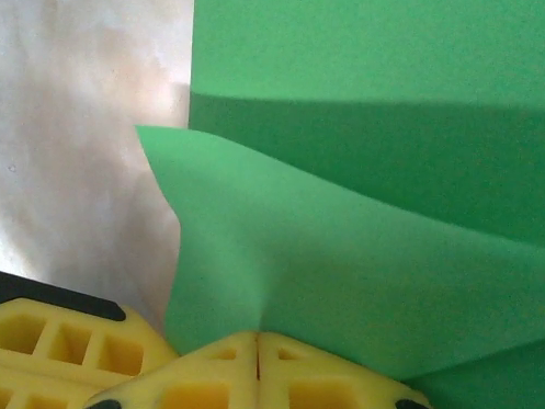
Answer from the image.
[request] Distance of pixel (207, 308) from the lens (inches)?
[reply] 4.1 inches
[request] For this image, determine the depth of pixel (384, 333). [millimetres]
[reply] 72 millimetres
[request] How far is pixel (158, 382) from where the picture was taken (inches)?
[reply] 2.7 inches
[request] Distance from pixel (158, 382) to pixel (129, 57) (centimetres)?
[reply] 7.9 centimetres
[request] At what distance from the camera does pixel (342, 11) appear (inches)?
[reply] 2.8 inches
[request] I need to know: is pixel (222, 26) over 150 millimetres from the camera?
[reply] No
